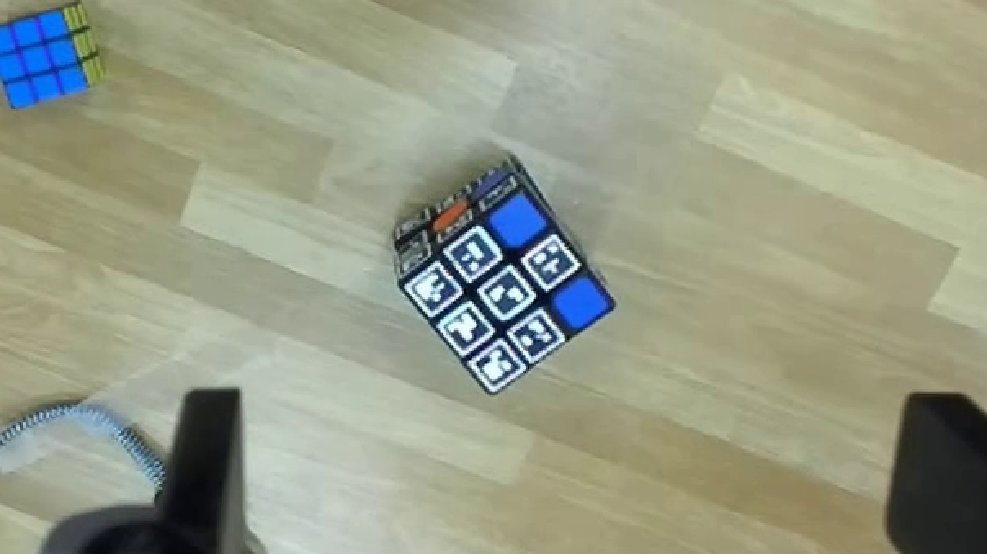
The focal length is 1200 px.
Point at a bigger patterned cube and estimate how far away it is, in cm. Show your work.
Location: (499, 278)
Edges: (444, 201), (551, 356)
Apparent size = sqrt((551 - 444)^2 + (356 - 201)^2) = 188 px
Actual size ≈ 6.7 cm
Depth = focal length * actual size / apparent size = 1200 * 6.7 / 188 = 42.8 cm
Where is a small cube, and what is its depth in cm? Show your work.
Location: (41, 44)
Edges: (34, 15), (57, 96)
Apparent size = sqrt((57 - 34)^2 + (96 - 15)^2) = 84 px
Actual size ≈ 2.9 cm
Depth = focal length * actual size / apparent size = 1200 * 2.9 / 84 = 41.4 cm
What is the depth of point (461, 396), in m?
0.485
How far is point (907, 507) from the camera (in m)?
0.158
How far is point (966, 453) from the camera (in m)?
0.142
